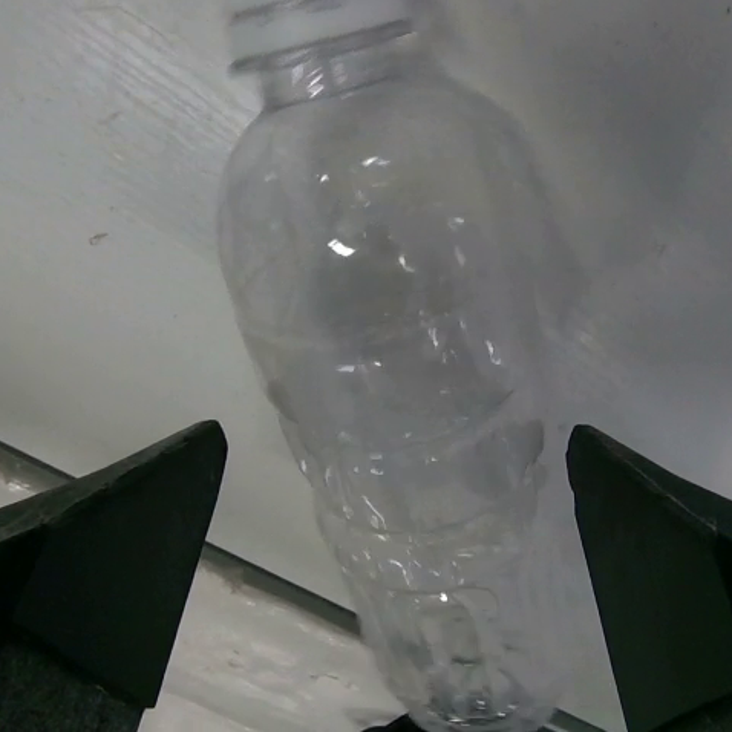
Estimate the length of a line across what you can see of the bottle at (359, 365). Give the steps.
Actual size ≈ 8.3 cm
Endpoints: (258, 370), (539, 357)
Size in the image = √((539 - 258)² + (370 - 357)²) = 281 px
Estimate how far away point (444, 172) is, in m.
0.14
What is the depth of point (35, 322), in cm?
18.5
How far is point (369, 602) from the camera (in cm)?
23.6
